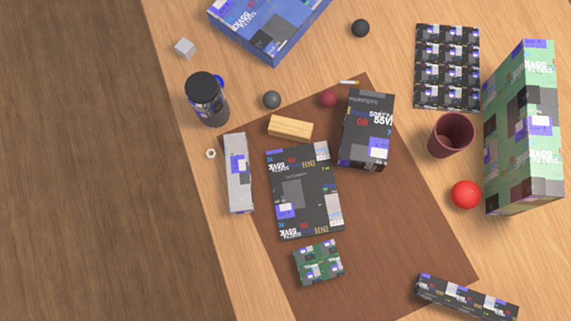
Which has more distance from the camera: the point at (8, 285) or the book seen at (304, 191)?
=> The point at (8, 285).
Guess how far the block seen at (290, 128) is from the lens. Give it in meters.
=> About 1.013 metres.
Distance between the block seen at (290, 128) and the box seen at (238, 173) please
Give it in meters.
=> About 0.147 metres.
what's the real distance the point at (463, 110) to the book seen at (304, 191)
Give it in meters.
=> About 0.394 metres.
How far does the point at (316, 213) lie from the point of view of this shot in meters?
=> About 0.986 metres.
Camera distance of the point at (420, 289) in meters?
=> About 0.914 metres.
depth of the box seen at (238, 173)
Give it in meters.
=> About 0.990 metres.
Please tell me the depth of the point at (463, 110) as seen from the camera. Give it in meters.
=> About 1.036 metres.
